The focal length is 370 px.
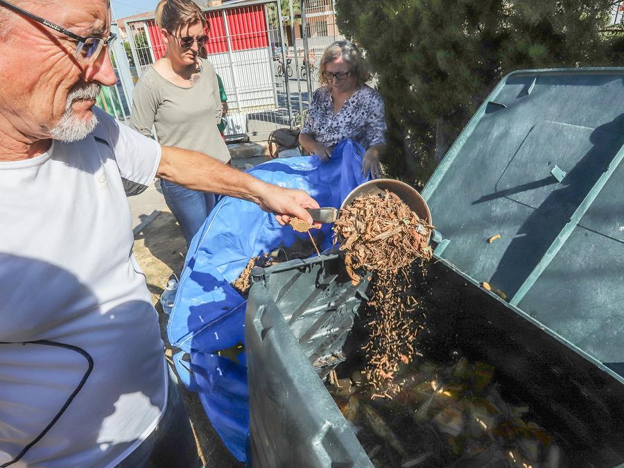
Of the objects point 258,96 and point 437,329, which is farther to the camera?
point 258,96

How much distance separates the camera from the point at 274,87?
35.0 ft

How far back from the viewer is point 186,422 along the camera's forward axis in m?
1.85

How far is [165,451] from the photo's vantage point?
170 centimetres

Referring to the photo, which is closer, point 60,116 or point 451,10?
point 60,116

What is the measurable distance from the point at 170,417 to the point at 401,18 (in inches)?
176

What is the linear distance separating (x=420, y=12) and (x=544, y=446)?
3815 millimetres

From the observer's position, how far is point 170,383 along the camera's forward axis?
68.6 inches

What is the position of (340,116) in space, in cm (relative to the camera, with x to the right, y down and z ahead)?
(26, -113, 357)

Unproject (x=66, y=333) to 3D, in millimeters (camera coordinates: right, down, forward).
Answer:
(-807, 327, 1138)

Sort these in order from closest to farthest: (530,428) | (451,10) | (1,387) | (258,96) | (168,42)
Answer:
(1,387) → (530,428) → (168,42) → (451,10) → (258,96)

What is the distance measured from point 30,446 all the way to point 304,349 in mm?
1462

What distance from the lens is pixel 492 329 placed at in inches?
86.9

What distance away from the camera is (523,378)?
216 centimetres

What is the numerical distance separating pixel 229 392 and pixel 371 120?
264cm

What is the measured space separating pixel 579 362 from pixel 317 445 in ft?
4.71

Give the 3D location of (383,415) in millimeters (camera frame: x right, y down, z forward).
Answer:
(448, 1159, 2386)

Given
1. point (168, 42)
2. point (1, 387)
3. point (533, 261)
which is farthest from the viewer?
point (168, 42)

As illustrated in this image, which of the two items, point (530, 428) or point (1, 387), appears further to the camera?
point (530, 428)

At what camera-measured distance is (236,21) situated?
12.9 metres

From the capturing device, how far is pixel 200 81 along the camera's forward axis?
3.26 meters

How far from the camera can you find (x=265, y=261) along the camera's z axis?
3069 mm

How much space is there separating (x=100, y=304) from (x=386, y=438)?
1.83 metres
